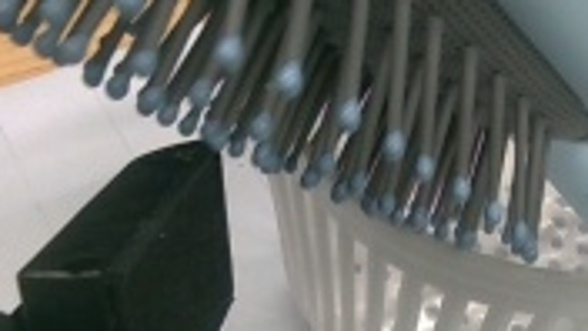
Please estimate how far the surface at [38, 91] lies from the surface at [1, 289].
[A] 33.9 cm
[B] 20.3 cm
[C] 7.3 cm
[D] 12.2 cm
C
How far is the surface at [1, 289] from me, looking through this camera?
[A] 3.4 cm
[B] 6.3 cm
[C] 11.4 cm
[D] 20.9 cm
D
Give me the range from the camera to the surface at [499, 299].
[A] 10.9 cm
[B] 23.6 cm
A
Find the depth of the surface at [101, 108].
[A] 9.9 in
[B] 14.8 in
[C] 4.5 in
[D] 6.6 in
A
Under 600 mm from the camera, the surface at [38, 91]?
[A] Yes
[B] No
A
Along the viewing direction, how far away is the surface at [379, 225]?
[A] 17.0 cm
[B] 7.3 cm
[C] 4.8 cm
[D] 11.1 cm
D
